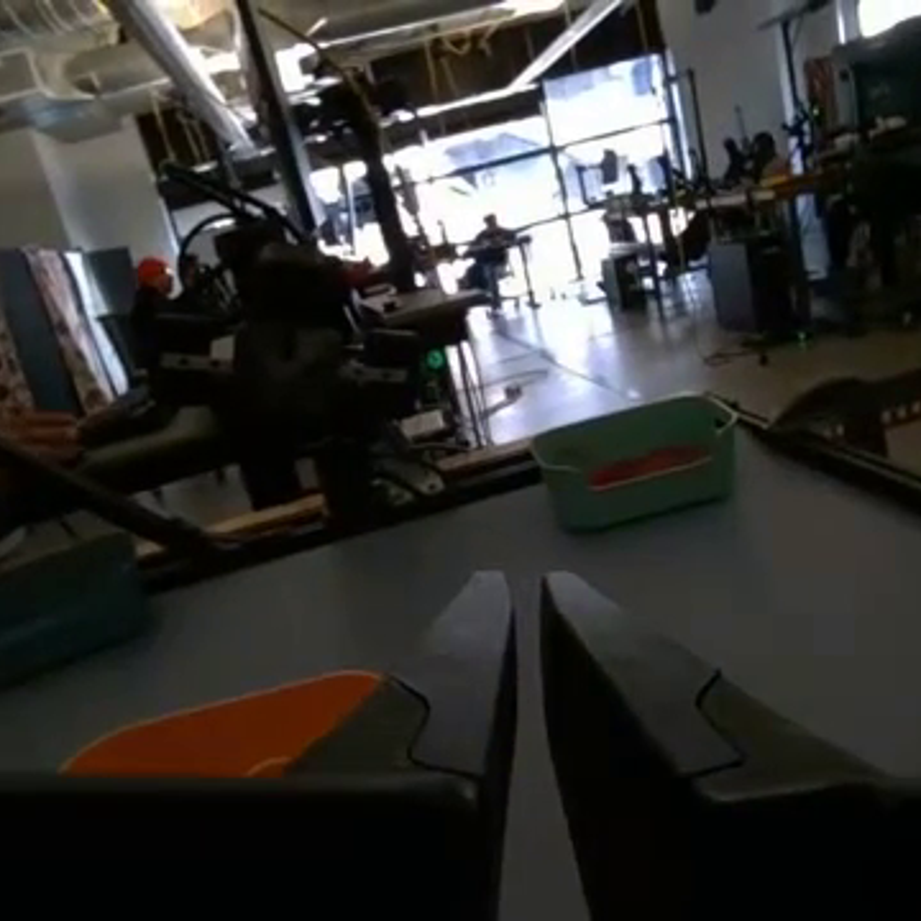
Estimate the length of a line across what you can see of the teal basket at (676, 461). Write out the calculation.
True span ≈ 14.7 cm
Edge pixels: (546, 485), (732, 439)
Apparent span = √((732 − 546)² + (485 − 439)²) = 192 px
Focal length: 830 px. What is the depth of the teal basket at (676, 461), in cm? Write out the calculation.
Distance = focal length × true span / apparent span = 830 × 14.7 / 192 = 63.5 cm
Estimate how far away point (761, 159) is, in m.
4.66
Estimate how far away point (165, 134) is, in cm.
475.8
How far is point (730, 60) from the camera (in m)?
4.80
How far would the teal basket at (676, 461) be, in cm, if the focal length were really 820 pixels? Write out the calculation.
Distance = focal length × true span / apparent span = 820 × 14.7 / 192 = 62.8 cm
